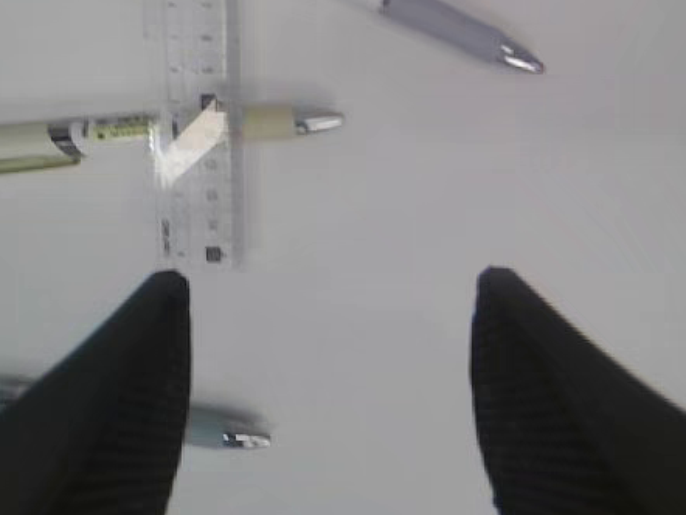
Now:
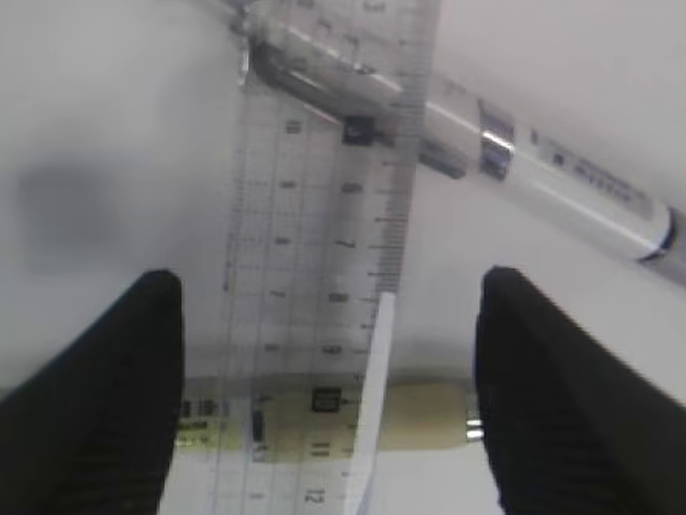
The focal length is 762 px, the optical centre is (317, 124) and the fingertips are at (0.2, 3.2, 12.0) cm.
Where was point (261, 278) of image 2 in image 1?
[163, 28]
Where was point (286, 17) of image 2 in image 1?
out of view
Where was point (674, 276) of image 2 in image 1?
[401, 20]
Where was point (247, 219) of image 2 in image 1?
out of view
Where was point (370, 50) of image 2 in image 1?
out of view
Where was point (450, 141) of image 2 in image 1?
out of view
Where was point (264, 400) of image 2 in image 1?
[175, 103]
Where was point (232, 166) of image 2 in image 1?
out of view
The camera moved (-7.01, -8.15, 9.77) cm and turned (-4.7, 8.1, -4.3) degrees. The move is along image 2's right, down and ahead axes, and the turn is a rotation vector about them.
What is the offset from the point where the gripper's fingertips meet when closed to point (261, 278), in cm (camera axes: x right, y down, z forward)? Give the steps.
In image 1: (163, 28)
Lens distortion: small
Corrected for the turn = (163, 28) rotated by (4.7, -8.1, 4.3) degrees = (54, -58)
Parallax in y = -58 − 278 = -336 px
Pixels from centre = -58 − 124 = -182 px
Depth = (focal length × move down − pixels from centre × move ahead) ÷ parallax = (762 × (-8.15) − (-182) × 9.77) ÷ (-336) = (-6210.3 − (-1778.14)) ÷ (-336) = -4432.16 ÷ (-336) = 13.2 cm
Right of the camera = (x − centre x) × depth ÷ focal length = (261 − 317) × 13.2 ÷ 762 = -1.0 cm
Down from the camera = (y − centre y) × depth ÷ focal length = (278 − 124) × 13.2 ÷ 762 = 2.7 cm
From the fingertips = (right, down, depth) − fingertips = (-1.0, 2.7, 13.2) − (0.2, 3.2, 12.0) = (-1.2, -0.5, 1.2) cm
Between the fingers? maybe
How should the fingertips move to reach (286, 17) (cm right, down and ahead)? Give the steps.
In image 1: out of view, so can't triangulate
Estimated depth ≈ 11.5 cm
Right of the camera = (x − centre x) × depth ÷ focal length = (286 − 317) × 11.5 ÷ 762 = -0.5 cm
Down from the camera = (y − centre y) × depth ÷ focal length = (17 − 124) × 11.5 ÷ 762 = -1.6 cm
From the fingertips = (right, down, depth) − fingertips = (-0.5, -1.6, 11.5) − (0.2, 3.2, 12.0) = (-0.7, -4.8, -0.5) cm
Between the fingers? no
